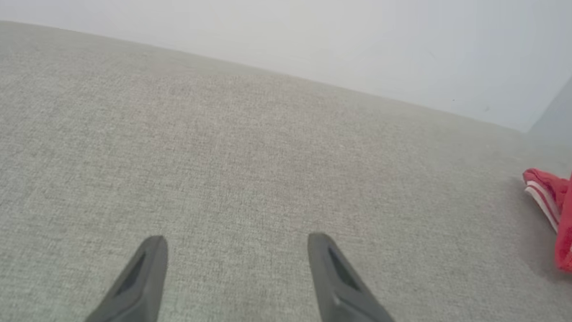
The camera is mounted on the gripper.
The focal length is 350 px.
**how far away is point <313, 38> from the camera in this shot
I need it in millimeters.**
588 mm.

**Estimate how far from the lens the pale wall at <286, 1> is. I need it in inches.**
21.9 in.

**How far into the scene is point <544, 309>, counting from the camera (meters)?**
0.199 m.

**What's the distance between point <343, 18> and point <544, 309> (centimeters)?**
48.6 cm.

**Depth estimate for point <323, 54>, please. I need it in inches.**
23.7 in.

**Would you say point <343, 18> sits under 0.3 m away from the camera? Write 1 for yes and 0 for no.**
0

